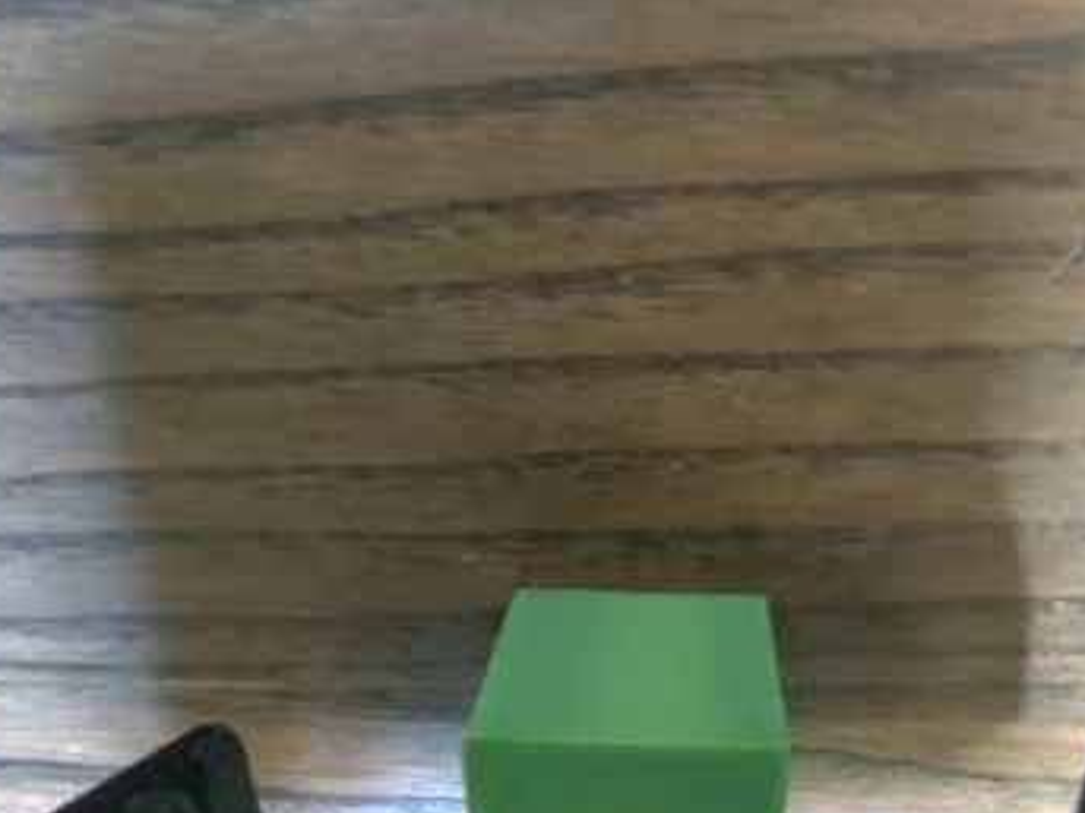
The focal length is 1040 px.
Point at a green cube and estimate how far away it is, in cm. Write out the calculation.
Position in the image: (624, 732)
Edge pixels: (468, 786), (784, 795)
Apparent size = sqrt((784 - 468)^2 + (795 - 786)^2) = 316 px
Actual size: about 2.6 cm
Depth = focal length * actual size / apparent size = 1040 * 2.6 / 316 = 8.6 cm
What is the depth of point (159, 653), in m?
0.110
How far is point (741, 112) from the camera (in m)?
0.093
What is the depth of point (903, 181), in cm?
9.5
